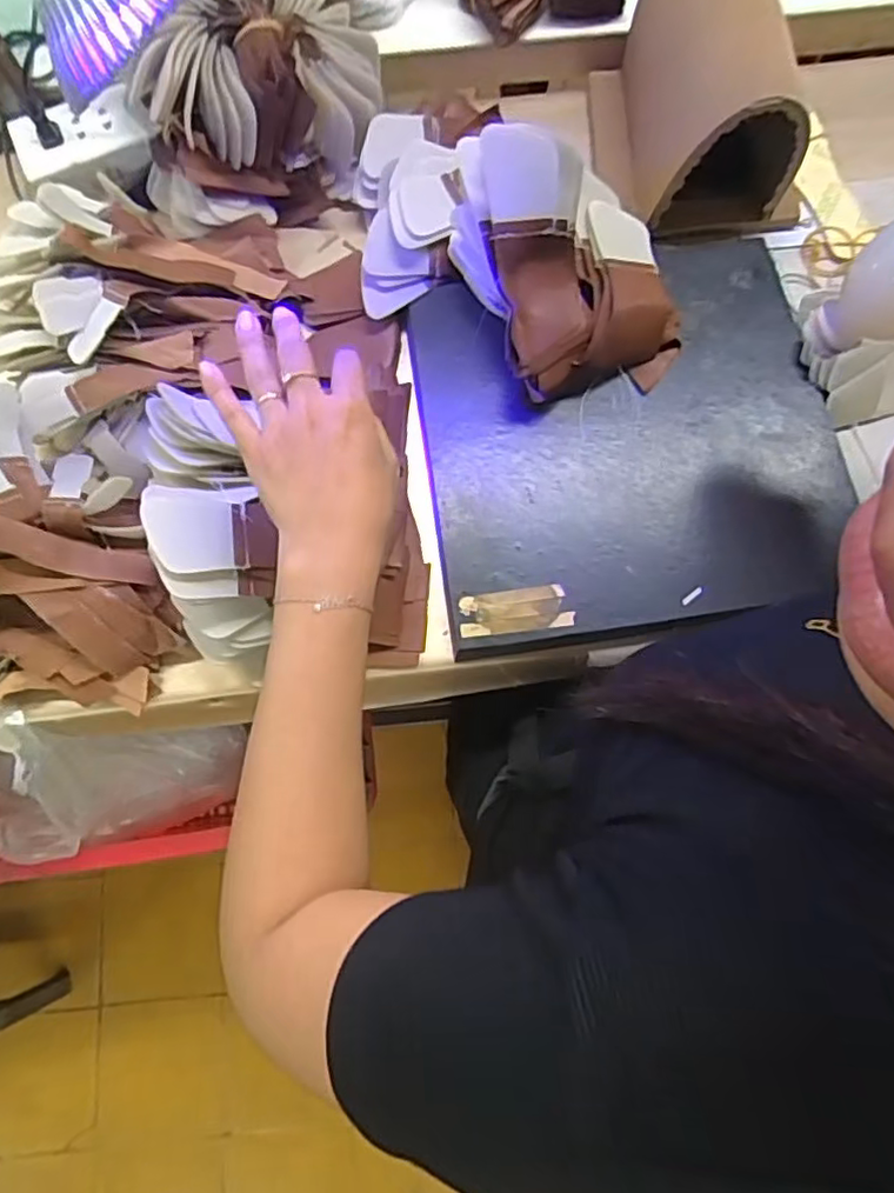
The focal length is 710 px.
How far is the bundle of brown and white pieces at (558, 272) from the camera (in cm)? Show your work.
Opposite edges: (500, 122), (598, 385)
True span: about 20.3 cm
Span in the image = sqrt((598 - 500)^2 + (385 - 122)^2) = 281 px
Distance from the camera = focal length * true span / span in the image = 710 * 20.3 / 281 = 51.3 cm
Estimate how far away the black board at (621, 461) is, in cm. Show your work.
Opposite edges: (428, 479), (827, 411)
True span: about 31.1 cm
Span in the image = sqrt((827 - 428)^2 + (479 - 411)^2) = 405 px
Distance from the camera = focal length * true span / span in the image = 710 * 31.1 / 405 = 54.5 cm
